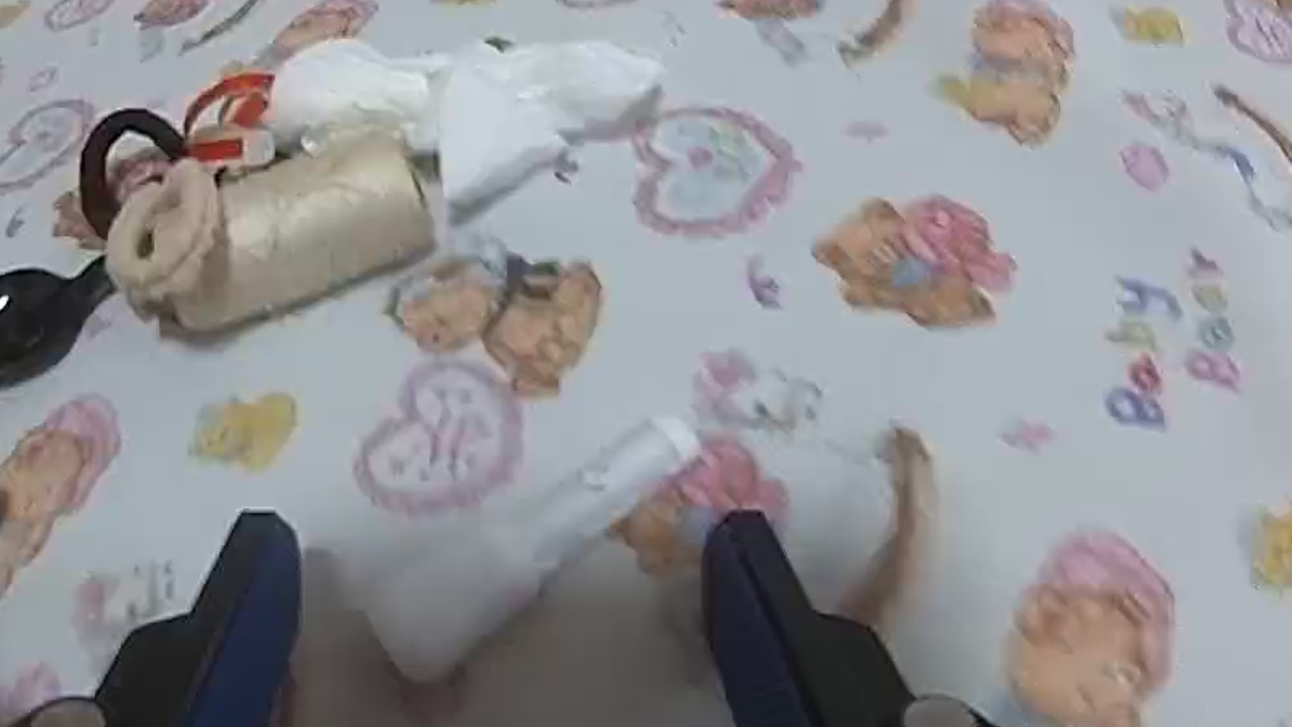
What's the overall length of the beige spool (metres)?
roughly 0.06 metres
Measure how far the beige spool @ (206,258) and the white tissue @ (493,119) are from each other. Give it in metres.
roughly 0.06 metres
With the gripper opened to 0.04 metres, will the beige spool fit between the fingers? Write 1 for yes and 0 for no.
1
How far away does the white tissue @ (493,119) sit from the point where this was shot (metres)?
roughly 0.18 metres
